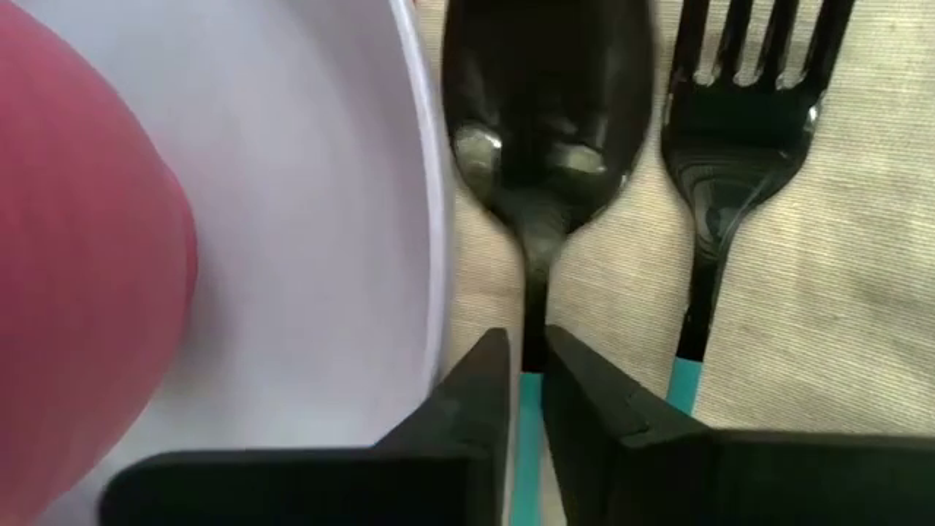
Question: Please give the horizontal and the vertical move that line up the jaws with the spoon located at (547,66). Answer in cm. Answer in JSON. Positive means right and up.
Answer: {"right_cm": 0.4, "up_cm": 6.0}

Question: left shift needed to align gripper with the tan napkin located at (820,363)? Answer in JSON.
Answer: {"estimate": false}

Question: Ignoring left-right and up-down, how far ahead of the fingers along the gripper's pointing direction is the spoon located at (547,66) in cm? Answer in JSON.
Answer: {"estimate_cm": 0.7}

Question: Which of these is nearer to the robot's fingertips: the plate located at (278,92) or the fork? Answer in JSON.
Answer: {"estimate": "fork"}

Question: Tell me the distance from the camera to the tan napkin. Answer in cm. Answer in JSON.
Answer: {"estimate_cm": 8.7}

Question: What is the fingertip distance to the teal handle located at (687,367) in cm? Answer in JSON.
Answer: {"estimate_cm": 3.5}

